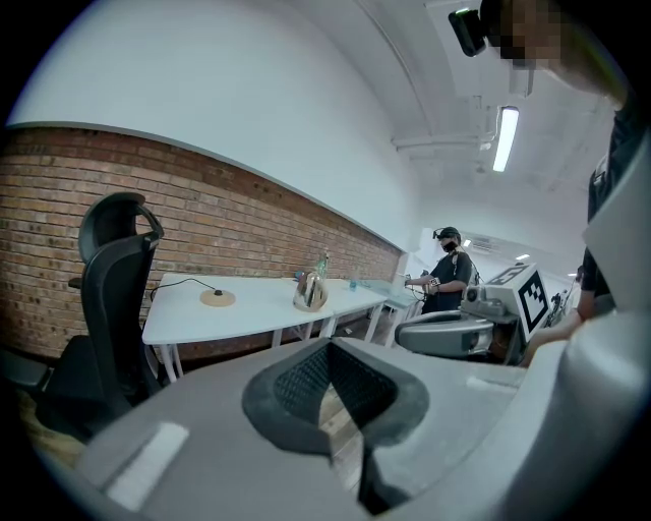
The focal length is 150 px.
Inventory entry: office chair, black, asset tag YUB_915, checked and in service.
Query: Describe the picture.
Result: A wide-angle view past a grey gripper shows a room with white tables, a black office chair, a part-brick wall and two people on the right, near equipment carrying a black-and-white square marker.
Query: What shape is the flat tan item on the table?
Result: It is round, like a disc.
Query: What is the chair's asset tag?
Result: The asset tag is YUB_915.
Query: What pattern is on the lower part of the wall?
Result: It has a pattern of rows of bricks.
Query: From the camera, how far is the spot at (308, 293) in cm?
Result: 75.8 cm
